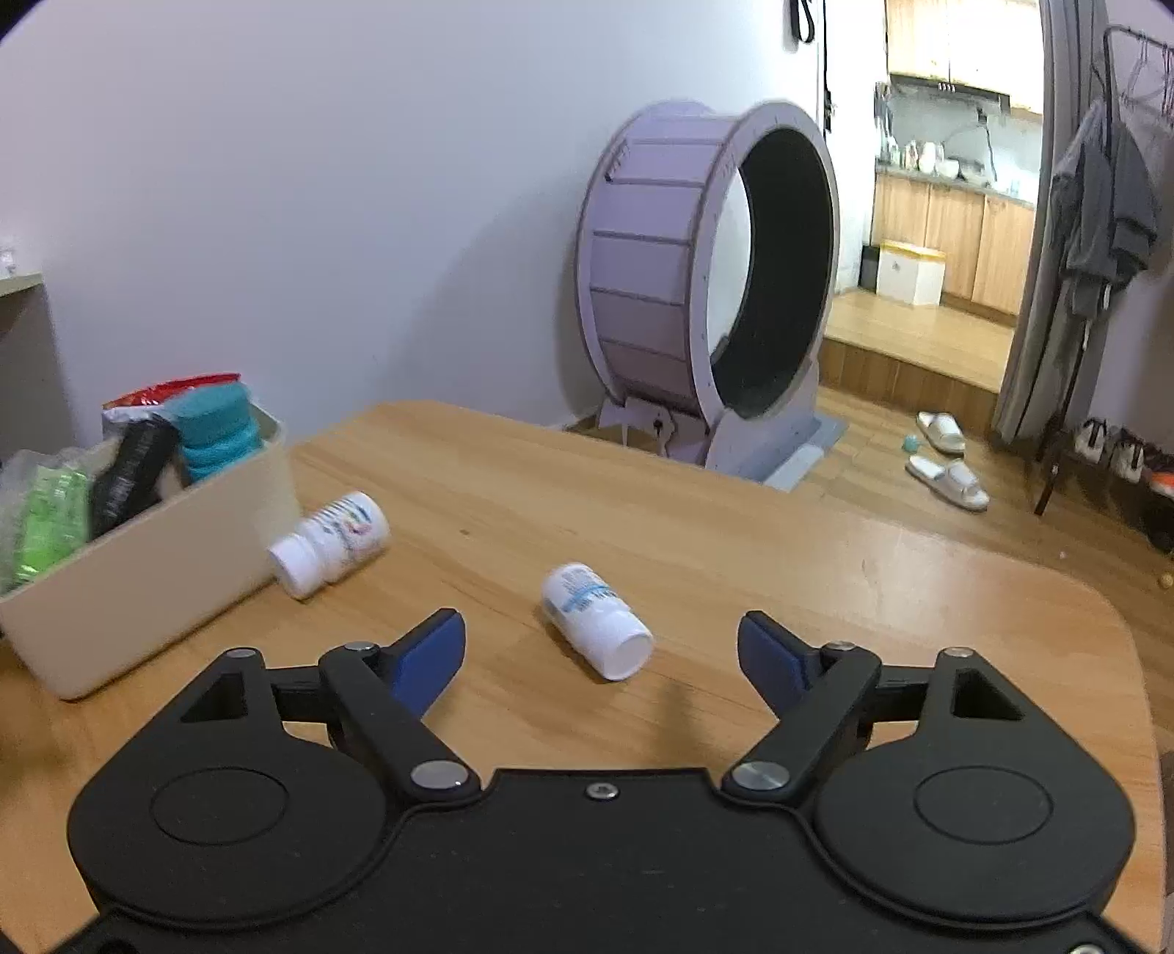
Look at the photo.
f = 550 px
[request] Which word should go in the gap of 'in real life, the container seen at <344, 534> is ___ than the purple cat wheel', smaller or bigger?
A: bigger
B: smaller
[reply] B: smaller
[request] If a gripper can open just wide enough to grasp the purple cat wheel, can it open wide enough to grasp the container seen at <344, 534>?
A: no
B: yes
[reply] B: yes
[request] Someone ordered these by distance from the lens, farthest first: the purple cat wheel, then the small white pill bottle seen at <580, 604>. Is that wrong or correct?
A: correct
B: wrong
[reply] A: correct
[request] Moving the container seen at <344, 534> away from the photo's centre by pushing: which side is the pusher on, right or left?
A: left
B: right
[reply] B: right
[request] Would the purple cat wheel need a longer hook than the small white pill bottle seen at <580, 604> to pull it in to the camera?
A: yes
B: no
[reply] A: yes
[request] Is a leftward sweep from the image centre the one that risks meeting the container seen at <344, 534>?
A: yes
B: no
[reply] A: yes
